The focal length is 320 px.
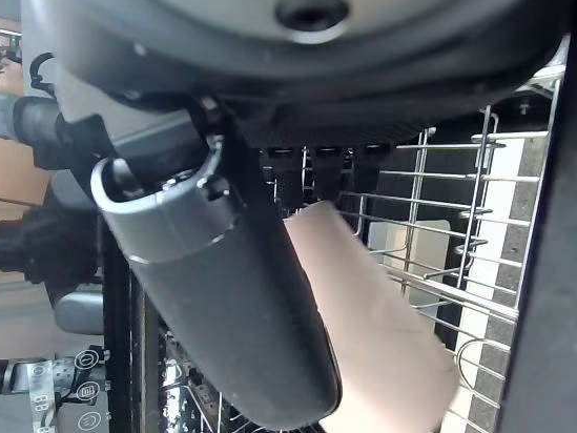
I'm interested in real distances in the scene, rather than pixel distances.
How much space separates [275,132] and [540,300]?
6.6 cm

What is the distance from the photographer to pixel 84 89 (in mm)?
58

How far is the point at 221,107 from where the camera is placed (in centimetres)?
6.1

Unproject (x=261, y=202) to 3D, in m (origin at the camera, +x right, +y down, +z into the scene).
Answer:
(-0.006, -0.003, 0.067)

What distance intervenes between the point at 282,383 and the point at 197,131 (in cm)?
6.3

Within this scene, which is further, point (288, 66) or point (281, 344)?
point (281, 344)

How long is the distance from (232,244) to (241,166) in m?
0.016

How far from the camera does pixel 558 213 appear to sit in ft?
0.175

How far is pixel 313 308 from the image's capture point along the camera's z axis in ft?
0.263

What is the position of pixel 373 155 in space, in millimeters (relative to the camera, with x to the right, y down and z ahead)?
(34, -25, 127)

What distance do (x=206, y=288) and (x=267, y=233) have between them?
17 millimetres

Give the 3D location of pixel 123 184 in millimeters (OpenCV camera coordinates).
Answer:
(-32, -6, 61)

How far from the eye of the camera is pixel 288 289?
7.2 centimetres

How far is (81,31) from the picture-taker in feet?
0.153

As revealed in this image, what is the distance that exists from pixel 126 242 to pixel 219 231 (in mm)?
18

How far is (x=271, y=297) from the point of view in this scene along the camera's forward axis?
0.226 feet

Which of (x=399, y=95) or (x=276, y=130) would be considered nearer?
(x=399, y=95)

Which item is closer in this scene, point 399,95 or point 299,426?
point 399,95

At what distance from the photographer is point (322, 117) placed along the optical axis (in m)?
0.067

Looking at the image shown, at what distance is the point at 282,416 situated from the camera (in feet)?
0.276

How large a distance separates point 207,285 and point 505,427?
6.9cm
